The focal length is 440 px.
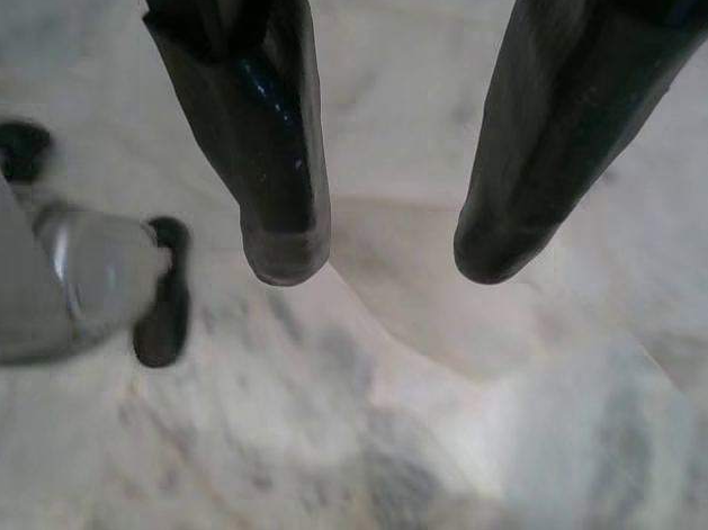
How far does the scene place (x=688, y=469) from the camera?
0.64m

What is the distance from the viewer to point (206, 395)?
57.4 centimetres

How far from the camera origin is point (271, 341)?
0.59 meters

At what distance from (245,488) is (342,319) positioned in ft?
0.82

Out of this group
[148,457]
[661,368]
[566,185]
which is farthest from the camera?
[661,368]

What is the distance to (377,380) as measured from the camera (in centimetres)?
59.8

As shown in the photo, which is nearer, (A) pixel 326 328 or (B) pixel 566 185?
(B) pixel 566 185

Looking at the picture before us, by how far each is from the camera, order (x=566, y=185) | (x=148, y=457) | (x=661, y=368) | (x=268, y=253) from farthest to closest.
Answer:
(x=661, y=368)
(x=148, y=457)
(x=268, y=253)
(x=566, y=185)

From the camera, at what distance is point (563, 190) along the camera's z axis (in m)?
0.07

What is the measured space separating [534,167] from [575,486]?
700 millimetres

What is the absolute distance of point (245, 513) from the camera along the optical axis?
55.9 cm

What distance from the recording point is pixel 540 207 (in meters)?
0.07

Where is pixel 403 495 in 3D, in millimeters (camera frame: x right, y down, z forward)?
(66, 307, 583)

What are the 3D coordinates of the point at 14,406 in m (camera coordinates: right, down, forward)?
(-0.423, 0.177, 0.548)

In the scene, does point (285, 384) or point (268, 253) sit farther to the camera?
point (285, 384)

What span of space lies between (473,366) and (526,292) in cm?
13.3

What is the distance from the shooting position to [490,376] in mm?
617

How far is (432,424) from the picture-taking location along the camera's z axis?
599mm

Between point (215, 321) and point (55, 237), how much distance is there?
1.171 ft

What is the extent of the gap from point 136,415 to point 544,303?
57.5 cm

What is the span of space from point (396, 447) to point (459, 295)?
22.4 centimetres

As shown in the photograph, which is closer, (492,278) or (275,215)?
(275,215)

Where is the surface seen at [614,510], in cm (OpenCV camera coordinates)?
(36.8, 34.8, 61.5)
